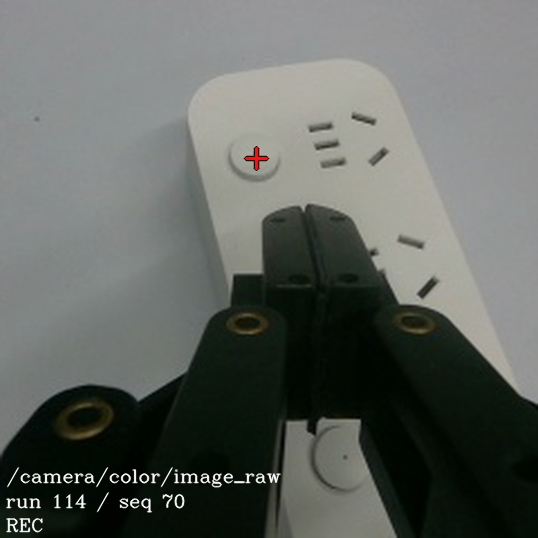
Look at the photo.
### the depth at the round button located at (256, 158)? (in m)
0.141 meters

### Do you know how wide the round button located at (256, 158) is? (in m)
0.014 meters

